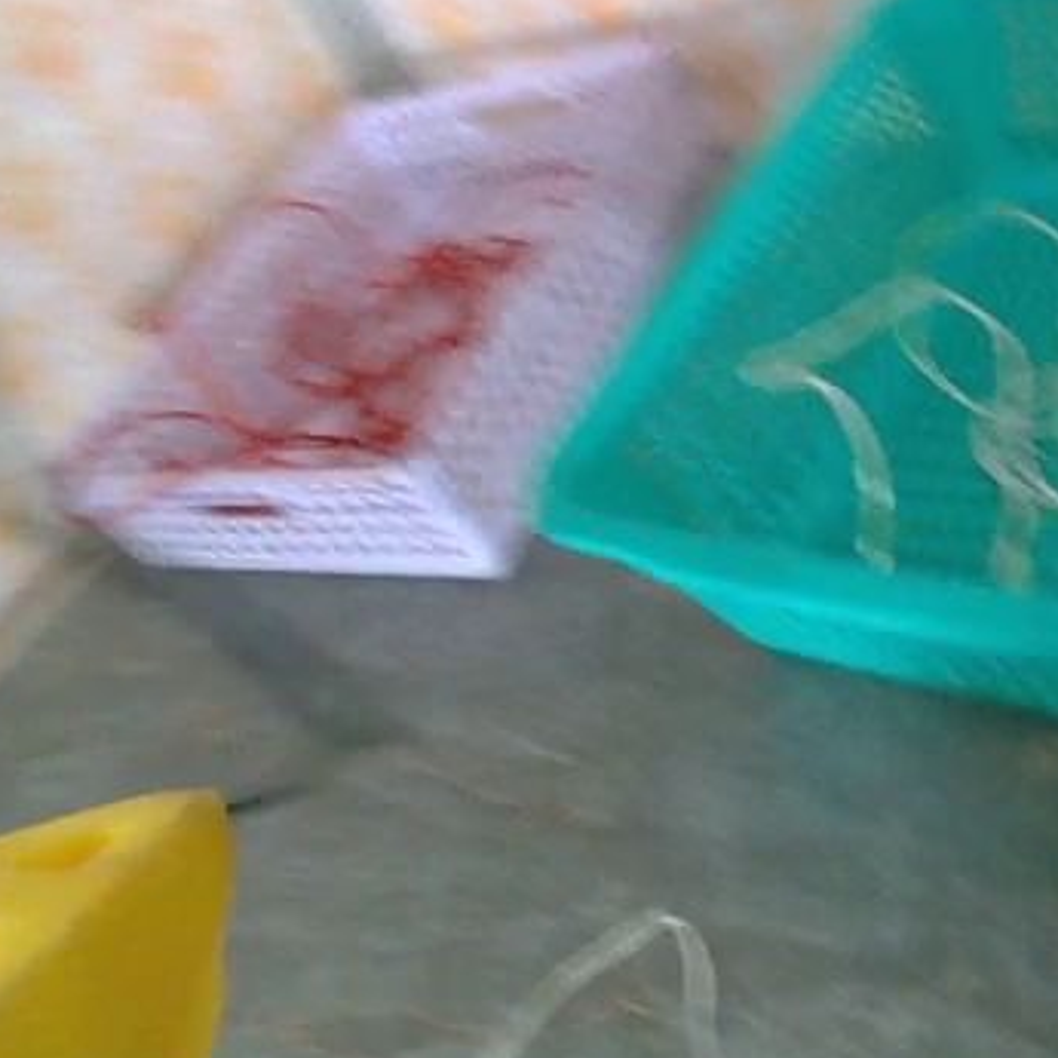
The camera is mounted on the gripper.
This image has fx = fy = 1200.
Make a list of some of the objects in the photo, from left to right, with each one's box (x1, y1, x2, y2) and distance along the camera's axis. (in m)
- white plastic container: [61, 40, 711, 577], 0.692 m
- red string: [61, 163, 586, 524], 0.707 m

